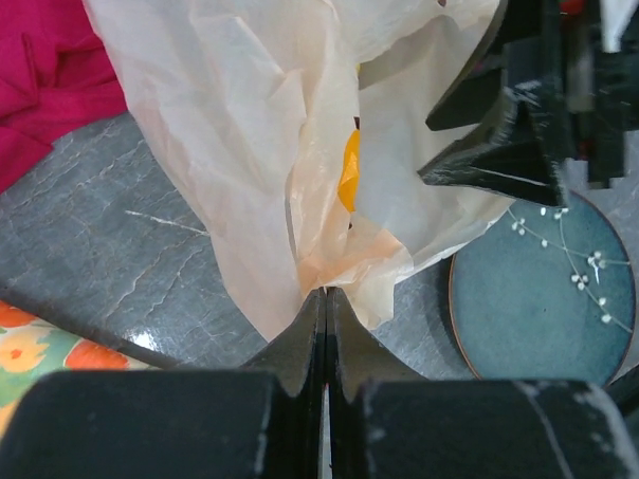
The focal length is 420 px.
between point [579, 374] and point [568, 94] which is further from camera
[A] point [568, 94] [B] point [579, 374]
B
between point [89, 65] and point [57, 353] which is further from camera
[A] point [89, 65] [B] point [57, 353]
A
between point [437, 81] and point [521, 149] which is further from camera
[A] point [437, 81] [B] point [521, 149]
A
Find the depth of point [22, 299].
[A] 16.2 cm [B] 29.3 cm
B
Estimate the real-world distance between point [579, 374] and point [568, 94].
[A] 17.4 cm [B] 34.3 cm
B
Can you measure point [521, 149] to point [89, 65]?
[A] 30.1 cm [B] 44.6 cm [C] 66.1 cm [D] 98.0 cm
A
Based on this photo, what's the distance between point [437, 81] and point [57, 353]?
[A] 32.7 cm [B] 79.3 cm [C] 123.5 cm [D] 50.9 cm
A
